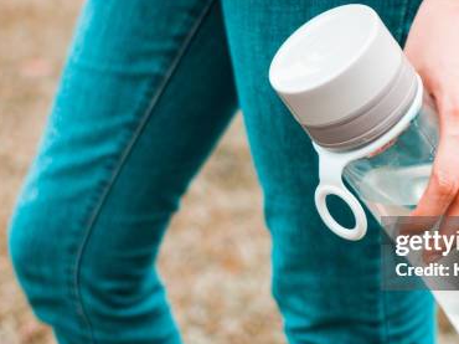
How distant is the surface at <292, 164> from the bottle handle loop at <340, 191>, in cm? Roughly 6.3 centimetres.
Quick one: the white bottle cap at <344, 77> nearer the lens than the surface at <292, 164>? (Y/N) Y.
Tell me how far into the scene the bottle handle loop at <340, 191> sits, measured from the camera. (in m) Roughly 0.596 metres.
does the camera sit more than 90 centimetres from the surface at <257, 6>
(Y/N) N.
